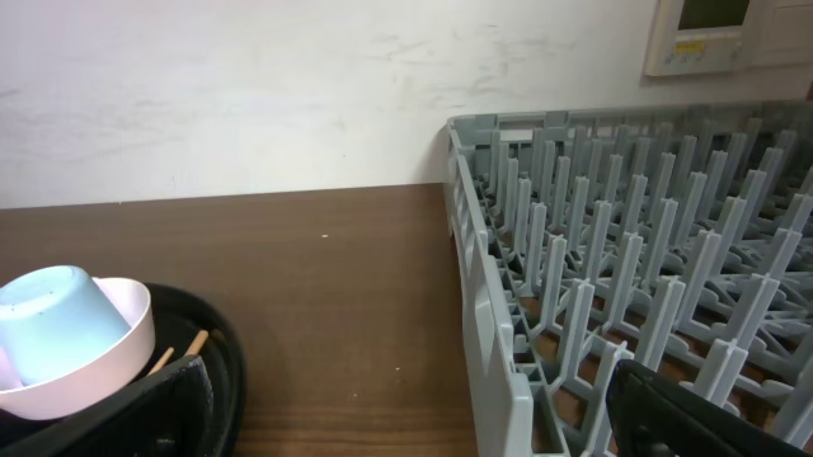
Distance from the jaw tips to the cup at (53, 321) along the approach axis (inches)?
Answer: Estimated 6 inches.
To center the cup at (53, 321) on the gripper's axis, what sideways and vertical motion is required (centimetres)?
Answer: Move 24 centimetres to the left and 10 centimetres down.
